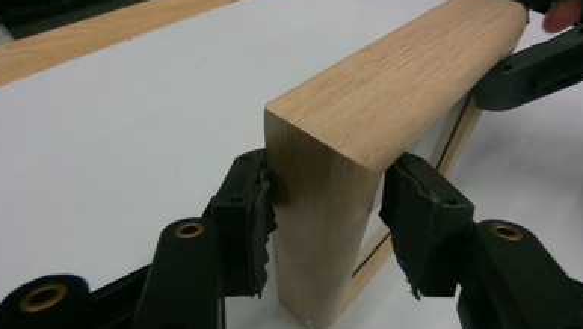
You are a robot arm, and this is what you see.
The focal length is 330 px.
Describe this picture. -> Dark gripper jaws close around the end of a light wooden object with rounded edges, above a pale surface with another strip of wood in the background.
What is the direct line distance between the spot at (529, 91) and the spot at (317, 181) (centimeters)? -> 11.1 cm.
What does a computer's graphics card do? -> It processes and produces the images shown on the screen.
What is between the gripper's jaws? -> The end of a wooden frame-like object
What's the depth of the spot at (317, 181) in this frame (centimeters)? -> 8.3 cm.
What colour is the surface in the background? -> Pale grey or white
